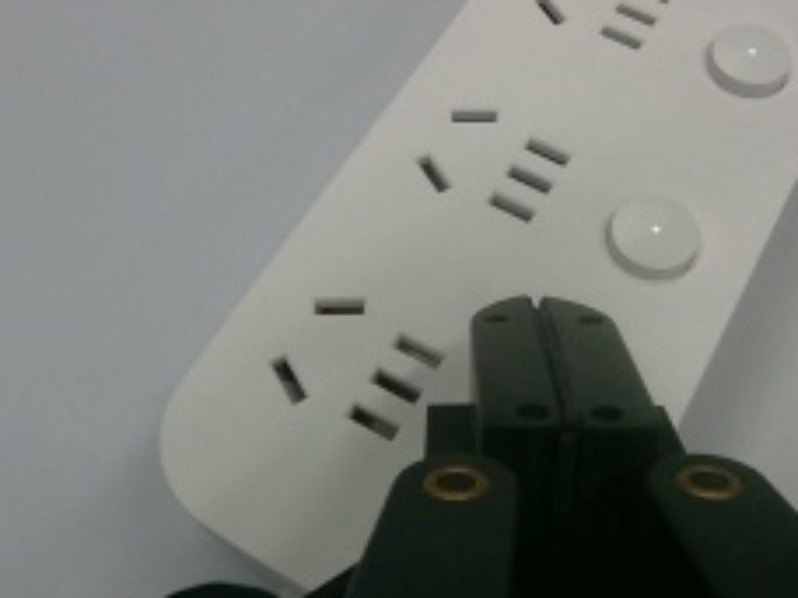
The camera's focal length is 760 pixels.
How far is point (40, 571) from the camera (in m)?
0.13
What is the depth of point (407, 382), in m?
0.12
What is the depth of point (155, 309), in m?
0.15
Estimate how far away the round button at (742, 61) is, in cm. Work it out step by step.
True size ≈ 1.5 cm
Edge pixels: (708, 61), (789, 61)
Size in the image = 789 − 708 = 81 px
Distance from the camera = focal length × true size / size in the image = 760 × 1.5 / 81 = 14.1 cm
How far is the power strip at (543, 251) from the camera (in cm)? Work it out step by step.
True size ≈ 6.9 cm
Edge pixels: (377, 127), (702, 370)
Size in the image = √((702 − 377)² + (370 − 127)²) = 406 px
Distance from the camera = focal length × true size / size in the image = 760 × 6.9 / 406 = 12.9 cm
